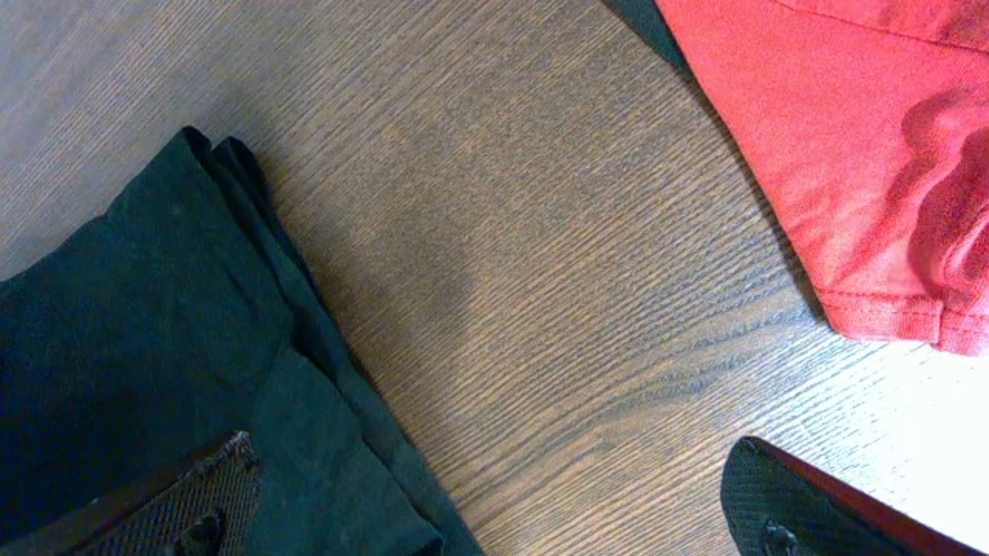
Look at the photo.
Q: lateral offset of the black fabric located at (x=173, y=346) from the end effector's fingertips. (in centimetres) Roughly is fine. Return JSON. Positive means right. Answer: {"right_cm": -17}
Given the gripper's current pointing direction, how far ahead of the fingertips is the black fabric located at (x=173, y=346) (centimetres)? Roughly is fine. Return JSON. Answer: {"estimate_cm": 15}
